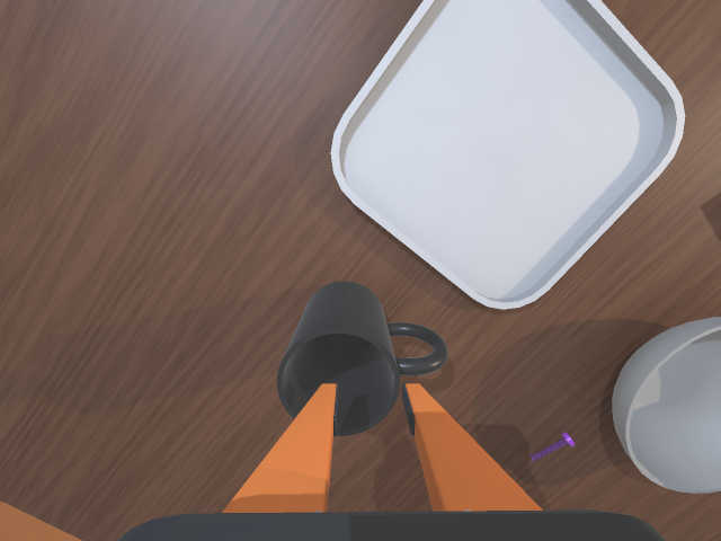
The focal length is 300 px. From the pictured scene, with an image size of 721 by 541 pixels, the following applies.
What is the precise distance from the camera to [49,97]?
0.670 feet

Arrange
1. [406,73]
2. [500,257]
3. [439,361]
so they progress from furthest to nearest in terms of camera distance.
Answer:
[500,257] > [406,73] > [439,361]

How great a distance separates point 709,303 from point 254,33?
0.408 m

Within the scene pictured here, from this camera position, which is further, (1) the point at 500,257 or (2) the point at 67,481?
(2) the point at 67,481

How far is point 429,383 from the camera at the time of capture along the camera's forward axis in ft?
0.865

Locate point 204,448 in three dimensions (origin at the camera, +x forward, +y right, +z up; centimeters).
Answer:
(27.6, -14.4, -16.3)

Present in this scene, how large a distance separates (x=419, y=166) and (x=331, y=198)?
6.8 centimetres

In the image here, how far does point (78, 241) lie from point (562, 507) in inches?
19.59

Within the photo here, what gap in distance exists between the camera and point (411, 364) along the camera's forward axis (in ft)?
0.569

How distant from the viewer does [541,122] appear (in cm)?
21.1

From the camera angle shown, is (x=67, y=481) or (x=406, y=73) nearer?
(x=406, y=73)

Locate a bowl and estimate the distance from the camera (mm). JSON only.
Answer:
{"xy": [674, 407], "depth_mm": 269}

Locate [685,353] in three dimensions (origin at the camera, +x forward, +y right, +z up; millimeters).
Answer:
(256, 278, -71)

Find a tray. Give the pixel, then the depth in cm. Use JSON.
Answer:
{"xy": [507, 139], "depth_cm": 21.3}

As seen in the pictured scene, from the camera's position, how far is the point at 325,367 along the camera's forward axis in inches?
8.93

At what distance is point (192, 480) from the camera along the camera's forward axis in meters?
0.285

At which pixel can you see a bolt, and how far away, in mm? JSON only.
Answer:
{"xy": [553, 446], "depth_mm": 274}

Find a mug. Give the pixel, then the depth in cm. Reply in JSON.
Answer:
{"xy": [352, 356], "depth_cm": 24.8}

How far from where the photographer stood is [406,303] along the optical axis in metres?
0.245

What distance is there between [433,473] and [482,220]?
18.0cm

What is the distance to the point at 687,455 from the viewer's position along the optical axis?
258 mm
